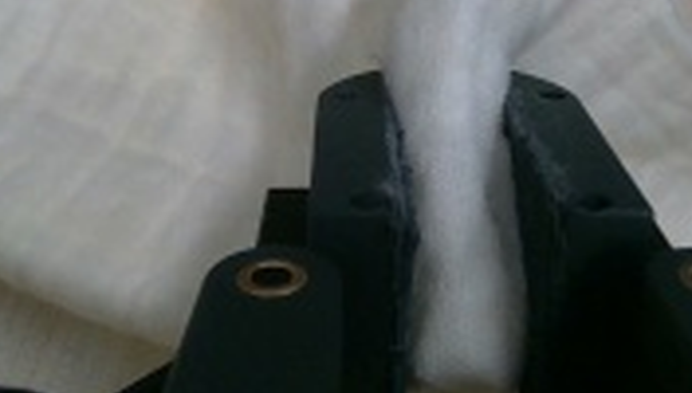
Operator: The point at x=650, y=292 and the point at x=662, y=182: which of them is farther from the lens? Return JSON.
Robot: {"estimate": "point at x=662, y=182"}
Operator: In this picture, how far from the camera is the point at x=422, y=339 (cm)? Return JSON.
Robot: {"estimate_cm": 9.2}
Operator: What is the distance between the camera and the point at x=454, y=277 (cm)? Return JSON.
Robot: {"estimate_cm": 9.3}
Operator: If I'm looking through this camera, how far away is the point at x=41, y=76 (cm)? Return JSON.
Robot: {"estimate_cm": 13.1}
Operator: Say the depth of the point at x=296, y=300. Use cm. Return JSON.
Robot: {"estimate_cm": 7.0}
Operator: the depth at the point at x=634, y=237 (cm)? Return JSON.
Robot: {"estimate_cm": 7.7}
Operator: What is the direct line distance between the point at x=422, y=339 and the point at x=662, y=182 (cm)? Return JSON.
Robot: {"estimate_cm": 4.9}
